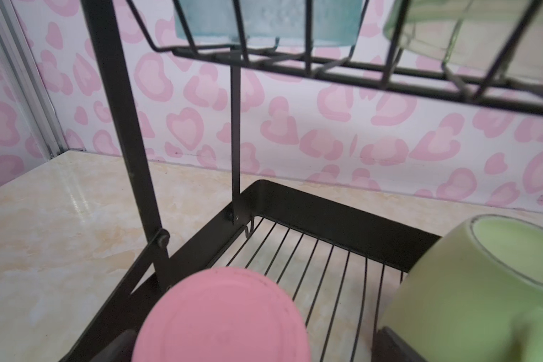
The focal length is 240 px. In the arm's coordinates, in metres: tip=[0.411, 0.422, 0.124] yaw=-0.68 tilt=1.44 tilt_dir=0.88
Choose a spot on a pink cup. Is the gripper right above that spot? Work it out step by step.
Pink cup: pixel (222, 343)
Going straight down, the gripper lands at: (251, 344)
Offset right in the picture ≈ -0.009 m
Offset up in the picture ≈ -0.013 m
Picture right, in the arm's axes = (cos(yaw), sin(yaw)) = (cos(-0.68), sin(-0.68)) = (0.778, -0.629)
Picture up, in the arm's axes = (-sin(yaw), cos(yaw)) = (0.629, 0.778)
Move = offset right * picture right + offset up * picture up = -0.009 * (0.778, -0.629) + (-0.013) * (0.629, 0.778) = (-0.015, -0.004) m
Target = tip + move = (0.411, 0.422) + (-0.015, -0.004) = (0.396, 0.418) m
Distance to move = sqrt((-0.015)^2 + (-0.004)^2) = 0.016 m
Lined up (within 0.02 m)? 0.016 < 0.02, so yes
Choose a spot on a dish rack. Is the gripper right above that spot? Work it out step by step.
Dish rack: pixel (339, 218)
Going straight down, the gripper lands at: (251, 344)
Offset right in the picture ≈ 0.095 m
Offset up in the picture ≈ 0.154 m
Picture right, in the arm's axes = (cos(yaw), sin(yaw)) = (cos(-0.68), sin(-0.68)) = (0.778, -0.629)
Picture up, in the arm's axes = (-sin(yaw), cos(yaw)) = (0.629, 0.778)
Move = offset right * picture right + offset up * picture up = 0.095 * (0.778, -0.629) + 0.154 * (0.629, 0.778) = (0.171, 0.060) m
Target = tip + move = (0.411, 0.422) + (0.171, 0.060) = (0.582, 0.482) m
Distance to move = sqrt(0.171^2 + 0.060^2) = 0.181 m
Lined up (within 0.02 m)? 0.181 >= 0.02, so no
